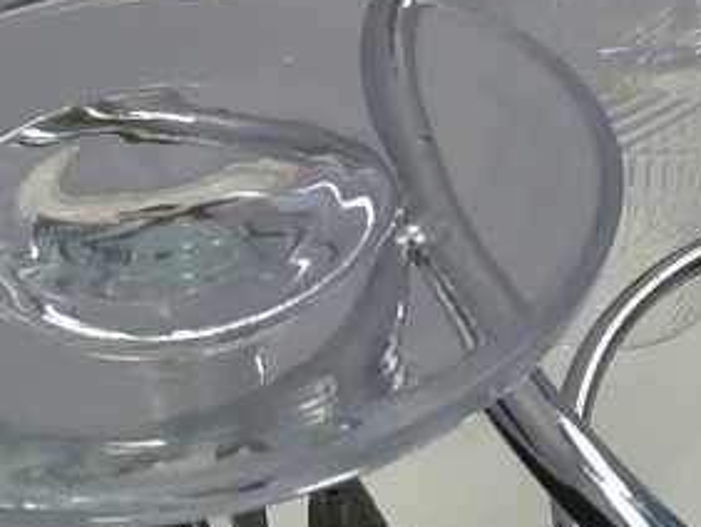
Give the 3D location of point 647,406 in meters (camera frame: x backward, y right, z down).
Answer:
(-0.365, 0.112, 0.054)

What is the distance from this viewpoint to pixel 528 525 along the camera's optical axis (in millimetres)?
327

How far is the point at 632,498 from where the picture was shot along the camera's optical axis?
7.0 cm

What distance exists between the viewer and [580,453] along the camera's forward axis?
7.2 centimetres

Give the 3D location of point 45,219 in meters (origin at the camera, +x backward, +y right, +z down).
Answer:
(-0.136, -0.043, -0.006)

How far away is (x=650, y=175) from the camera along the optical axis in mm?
188

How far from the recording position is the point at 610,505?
0.070m

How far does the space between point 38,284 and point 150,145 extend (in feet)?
0.092

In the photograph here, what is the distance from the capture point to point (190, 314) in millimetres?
128

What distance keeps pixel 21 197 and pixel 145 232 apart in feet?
0.061

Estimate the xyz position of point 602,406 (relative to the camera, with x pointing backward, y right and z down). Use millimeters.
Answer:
(-366, 95, 54)

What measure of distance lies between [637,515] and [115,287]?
3.23 inches

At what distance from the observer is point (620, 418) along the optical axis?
36.1 centimetres

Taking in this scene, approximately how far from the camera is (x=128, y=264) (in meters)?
0.133

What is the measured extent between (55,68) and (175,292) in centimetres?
4.6

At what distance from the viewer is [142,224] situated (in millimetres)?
137
